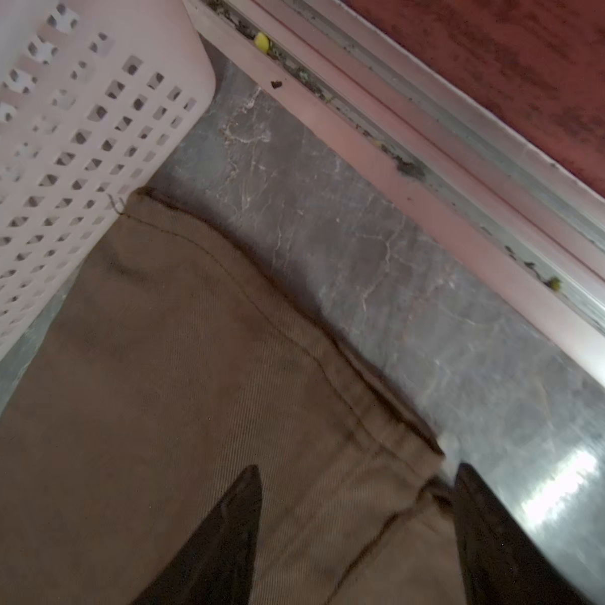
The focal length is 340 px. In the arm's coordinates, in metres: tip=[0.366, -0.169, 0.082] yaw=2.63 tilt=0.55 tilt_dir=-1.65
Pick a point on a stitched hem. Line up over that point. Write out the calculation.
Stitched hem: pixel (286, 321)
Spot straight below the gripper: (384, 411)
Offset right in the image ≈ -0.050 m
Offset up in the image ≈ 0.040 m
Image right, in the arm's axes = (cos(yaw), sin(yaw)) = (cos(2.63), sin(2.63)) = (-0.872, 0.490)
Image up, in the arm's axes = (-sin(yaw), cos(yaw)) = (-0.490, -0.872)
Move = offset right × image right + offset up × image up = -0.050 × (-0.872, 0.490) + 0.040 × (-0.490, -0.872) = (0.024, -0.059) m
New position = tip + move = (0.366, -0.169) + (0.024, -0.059) = (0.390, -0.228) m
Length of the move = √(0.024² + (-0.059)²) = 0.064 m
Lined up already (within 0.02 m)? 0.064 ≥ 0.02, so no
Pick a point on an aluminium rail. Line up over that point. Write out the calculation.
Aluminium rail: pixel (555, 246)
Spot straight below the gripper: (384, 411)
Offset right in the image ≈ 0.084 m
Offset up in the image ≈ 0.075 m
Image right, in the arm's axes = (cos(yaw), sin(yaw)) = (cos(2.63), sin(2.63)) = (-0.872, 0.490)
Image up, in the arm's axes = (-sin(yaw), cos(yaw)) = (-0.490, -0.872)
Move = offset right × image right + offset up × image up = 0.084 × (-0.872, 0.490) + 0.075 × (-0.490, -0.872) = (-0.110, -0.024) m
New position = tip + move = (0.366, -0.169) + (-0.110, -0.024) = (0.256, -0.193) m
Length of the move = √((-0.110)² + (-0.024)²) = 0.113 m
Lined up already (within 0.02 m)? 0.113 ≥ 0.02, so no
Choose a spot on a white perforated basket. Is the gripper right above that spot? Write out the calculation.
White perforated basket: pixel (6, 183)
Spot straight below the gripper: (384, 411)
Offset right in the image ≈ -0.125 m
Offset up in the image ≈ 0.088 m
Image right, in the arm's axes = (cos(yaw), sin(yaw)) = (cos(2.63), sin(2.63)) = (-0.872, 0.490)
Image up, in the arm's axes = (-sin(yaw), cos(yaw)) = (-0.490, -0.872)
Move = offset right × image right + offset up × image up = -0.125 × (-0.872, 0.490) + 0.088 × (-0.490, -0.872) = (0.066, -0.138) m
New position = tip + move = (0.366, -0.169) + (0.066, -0.138) = (0.432, -0.307) m
Length of the move = √(0.066² + (-0.138)²) = 0.153 m
Lined up (within 0.02 m)? 0.153 ≥ 0.02, so no
